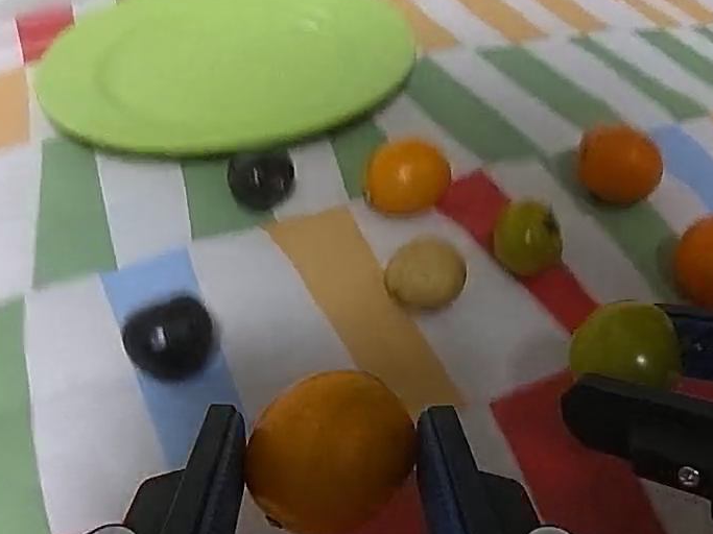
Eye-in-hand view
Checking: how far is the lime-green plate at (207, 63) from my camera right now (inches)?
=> 14.3 inches
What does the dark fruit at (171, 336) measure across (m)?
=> 0.030 meters
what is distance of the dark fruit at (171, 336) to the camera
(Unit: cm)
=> 19.8 centimeters
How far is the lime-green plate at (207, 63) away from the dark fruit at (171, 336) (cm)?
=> 21.8 centimeters
